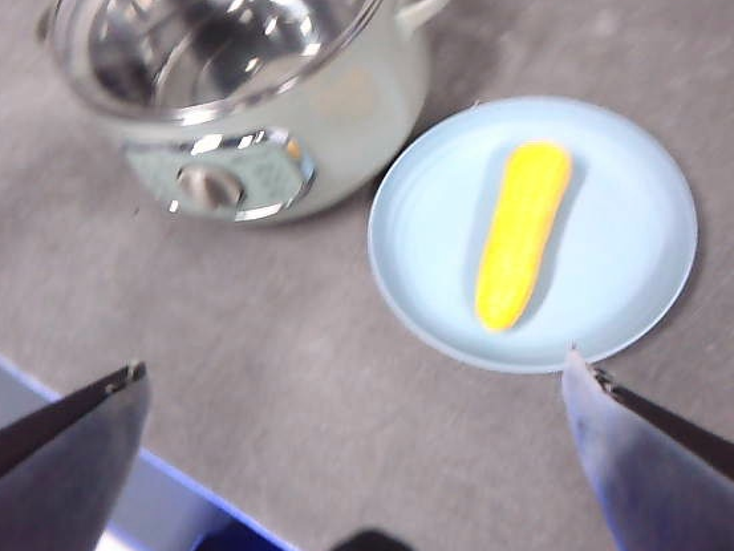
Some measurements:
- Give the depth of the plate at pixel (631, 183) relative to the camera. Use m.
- about 0.399m
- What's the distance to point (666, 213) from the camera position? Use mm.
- about 381mm
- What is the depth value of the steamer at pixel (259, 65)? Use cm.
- about 49.1cm
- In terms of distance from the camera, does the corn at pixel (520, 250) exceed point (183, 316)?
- no
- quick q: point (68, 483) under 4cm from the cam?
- no
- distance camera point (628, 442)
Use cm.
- about 9.1cm
